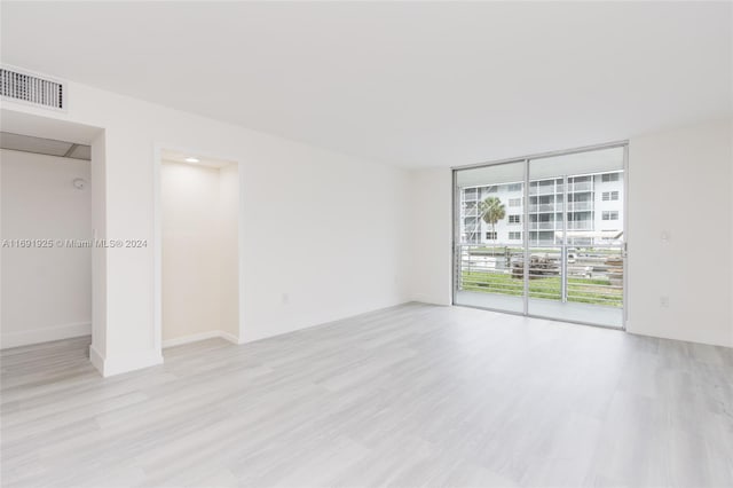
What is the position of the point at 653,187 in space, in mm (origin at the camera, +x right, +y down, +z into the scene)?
(3334, -659, 4016)

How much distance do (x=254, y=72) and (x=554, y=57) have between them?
2094 mm

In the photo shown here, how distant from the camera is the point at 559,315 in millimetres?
4980

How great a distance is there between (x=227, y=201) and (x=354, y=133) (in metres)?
1.64

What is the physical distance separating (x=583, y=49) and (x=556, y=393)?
2.37 metres

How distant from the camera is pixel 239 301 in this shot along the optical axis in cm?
379

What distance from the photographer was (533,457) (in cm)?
181

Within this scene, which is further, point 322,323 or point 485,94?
point 322,323

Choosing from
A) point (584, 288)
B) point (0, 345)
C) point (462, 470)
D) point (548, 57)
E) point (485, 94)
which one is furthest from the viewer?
point (584, 288)

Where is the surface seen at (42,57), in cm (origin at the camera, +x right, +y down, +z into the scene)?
(-218, -125, 233)

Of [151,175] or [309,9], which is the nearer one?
[309,9]

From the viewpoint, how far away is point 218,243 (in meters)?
4.07

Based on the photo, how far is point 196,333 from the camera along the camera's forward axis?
13.0 feet

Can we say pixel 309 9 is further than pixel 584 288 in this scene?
No

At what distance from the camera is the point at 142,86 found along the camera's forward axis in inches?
109

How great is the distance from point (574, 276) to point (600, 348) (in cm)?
186

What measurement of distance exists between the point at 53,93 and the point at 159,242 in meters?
1.33

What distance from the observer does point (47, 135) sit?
3023 mm

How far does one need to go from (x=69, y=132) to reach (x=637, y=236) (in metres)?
5.92

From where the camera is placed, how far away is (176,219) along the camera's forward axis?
3838 mm

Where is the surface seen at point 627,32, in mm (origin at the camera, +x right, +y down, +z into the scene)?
(1530, -1241, 2029)

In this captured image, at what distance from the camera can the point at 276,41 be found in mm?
2150

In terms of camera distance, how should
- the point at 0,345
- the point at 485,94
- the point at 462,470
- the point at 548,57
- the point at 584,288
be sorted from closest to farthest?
the point at 462,470, the point at 548,57, the point at 485,94, the point at 0,345, the point at 584,288
